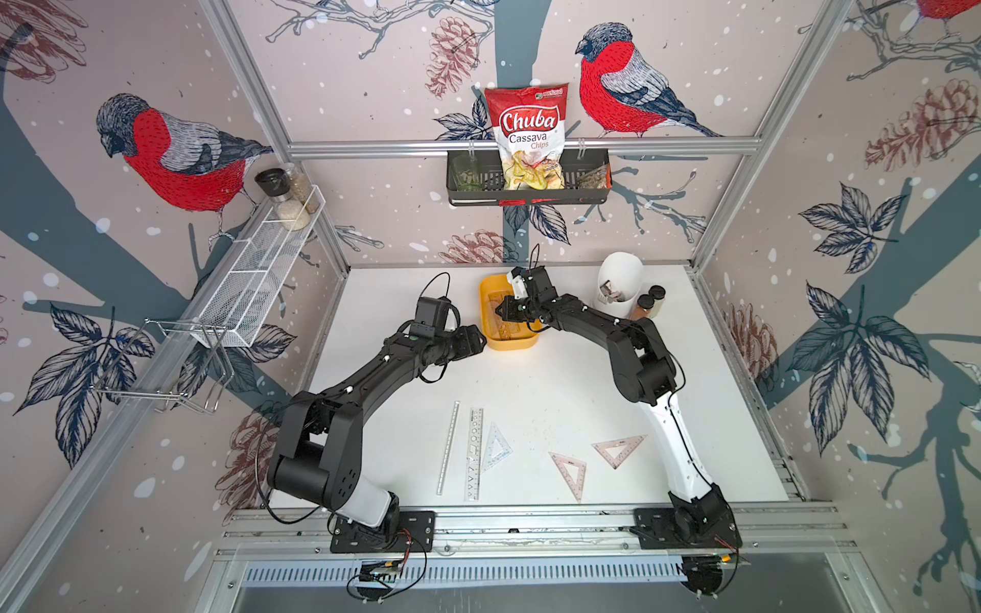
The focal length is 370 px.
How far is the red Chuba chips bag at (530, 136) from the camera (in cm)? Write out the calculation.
Opposite edges: (495, 136), (565, 136)
True size ≈ 15.9 cm
Apparent size = 565 - 495 = 70 px
Depth = focal length * true size / apparent size = 370 * 15.9 / 70 = 84.0 cm
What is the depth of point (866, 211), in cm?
68.7
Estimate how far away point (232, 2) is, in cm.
73.0
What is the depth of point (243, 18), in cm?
75.3
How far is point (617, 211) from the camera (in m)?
1.16
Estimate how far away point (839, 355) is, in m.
0.76
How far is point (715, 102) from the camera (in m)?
0.90
